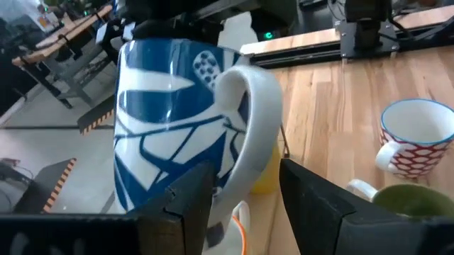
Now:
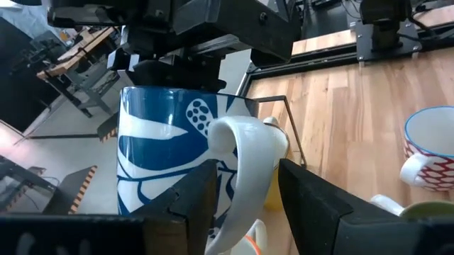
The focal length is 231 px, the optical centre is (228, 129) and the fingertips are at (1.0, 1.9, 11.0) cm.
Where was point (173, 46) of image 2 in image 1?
[174, 12]
